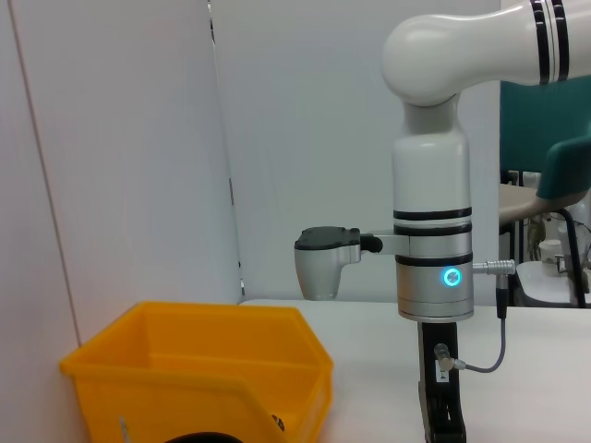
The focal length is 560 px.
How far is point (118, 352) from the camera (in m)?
0.57
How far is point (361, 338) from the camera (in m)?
0.76
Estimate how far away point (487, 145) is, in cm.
77.9
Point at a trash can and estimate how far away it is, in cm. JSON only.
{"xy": [199, 365], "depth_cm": 61.0}
